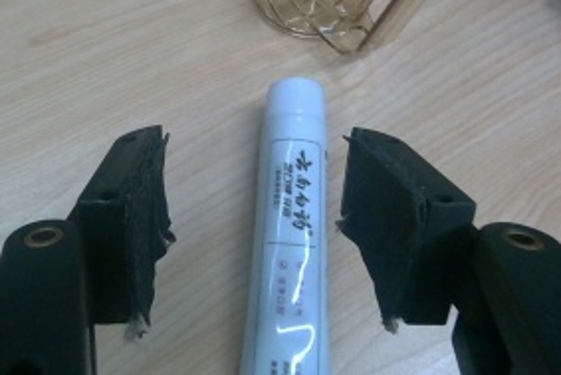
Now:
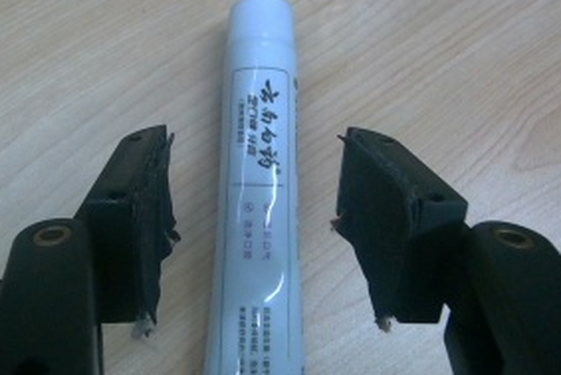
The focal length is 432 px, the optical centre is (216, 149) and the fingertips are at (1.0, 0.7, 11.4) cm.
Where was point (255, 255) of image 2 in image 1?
[288, 310]
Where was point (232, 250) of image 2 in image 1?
[266, 305]
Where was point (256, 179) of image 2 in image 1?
[290, 239]
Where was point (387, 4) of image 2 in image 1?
[406, 92]
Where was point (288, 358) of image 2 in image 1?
out of view
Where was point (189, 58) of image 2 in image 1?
[228, 129]
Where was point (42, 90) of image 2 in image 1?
[94, 149]
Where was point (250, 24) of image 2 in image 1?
[287, 102]
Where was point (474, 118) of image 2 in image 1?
[489, 196]
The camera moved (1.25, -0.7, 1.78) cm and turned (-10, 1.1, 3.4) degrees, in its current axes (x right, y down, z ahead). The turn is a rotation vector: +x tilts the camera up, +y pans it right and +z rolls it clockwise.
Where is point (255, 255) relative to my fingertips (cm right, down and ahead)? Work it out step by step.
In image 1: (288, 310)
Lens distortion: small
Corrected for the turn = (288, 310) rotated by (10, -1.1, -3.4) degrees = (283, 224)
Disparity in y = 224 − 255 = -31 px
Pixels from centre = 224 − 149 = 75 px
Depth = (focal length × move down − pixels from centre × move ahead) / disparity = (432 × (-0.7) − 75 × 1.78) / (-31) = (-302.4 − 133.5) / (-31) = -435.9 / (-31) = 14.1 cm
Right of the camera = (x − centre x) × depth / focal length = (255 − 216) × 14.1 / 432 = 1.3 cm
Down from the camera = (y − centre y) × depth / focal length = (255 − 149) × 14.1 / 432 = 3.5 cm
From the fingertips = (right, down, depth) − fingertips = (1.3, 3.5, 14.1) − (1.0, 0.7, 11.4) = (0.3, 2.8, 2.7) cm
If I closed now, would that point be between the fingertips? no
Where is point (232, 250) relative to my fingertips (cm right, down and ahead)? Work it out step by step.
In image 1: (266, 305)
Lens distortion: small
Corrected for the turn = (266, 305) rotated by (10, -1.1, -3.4) degrees = (262, 221)
Disparity in x = 262 − 232 = 30 px
Pixels from centre = 262 − 216 = 46 px
Depth = (focal length × move right − pixels from centre × move ahead) / disparity = (432 × 1.25 − 46 × 1.78) / 30 = (540 − 81.88) / 30 = 458.12 / 30 = 15.3 cm
Right of the camera = (x − centre x) × depth / focal length = (232 − 216) × 15.3 / 432 = 0.6 cm
Down from the camera = (y − centre y) × depth / focal length = (250 − 149) × 15.3 / 432 = 3.6 cm
From the fingertips = (right, down, depth) − fingertips = (0.6, 3.6, 15.3) − (1.0, 0.7, 11.4) = (-0.4, 2.9, 3.9) cm
If I closed now, would that point be between the fingertips? no
